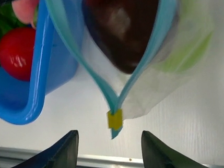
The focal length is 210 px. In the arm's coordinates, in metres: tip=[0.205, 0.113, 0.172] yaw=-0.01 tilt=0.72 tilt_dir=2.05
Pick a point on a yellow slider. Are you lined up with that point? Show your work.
Yellow slider: at (115, 118)
Where the gripper would land if it went straight down: (114, 130)
Error right in the picture ≈ 0.001 m
Error up in the picture ≈ 0.010 m
Picture right, in the arm's axes = (cos(yaw), sin(yaw)) = (cos(-0.01), sin(-0.01)) = (1.000, -0.010)
Picture up, in the arm's axes = (-sin(yaw), cos(yaw)) = (0.010, 1.000)
Move = error right × picture right + error up × picture up = 0.001 × (1.000, -0.010) + 0.010 × (0.010, 1.000) = (0.001, 0.010) m
Target = tip + move = (0.205, 0.113) + (0.001, 0.010) = (0.206, 0.123) m
Distance to move = √(0.001² + 0.010²) = 0.010 m
Lined up (within 0.02 m)? 0.010 < 0.02, so yes
